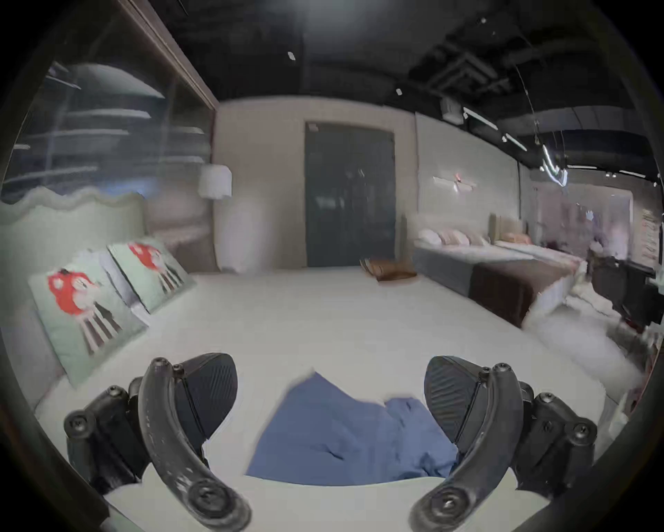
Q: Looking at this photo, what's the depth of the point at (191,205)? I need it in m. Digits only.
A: 1.866
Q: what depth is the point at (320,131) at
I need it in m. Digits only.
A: 2.474
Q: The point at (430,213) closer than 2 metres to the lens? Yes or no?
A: no
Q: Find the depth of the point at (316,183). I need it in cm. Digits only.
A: 267.9
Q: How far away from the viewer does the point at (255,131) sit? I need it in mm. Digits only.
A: 2301
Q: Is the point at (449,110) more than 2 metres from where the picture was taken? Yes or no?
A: yes
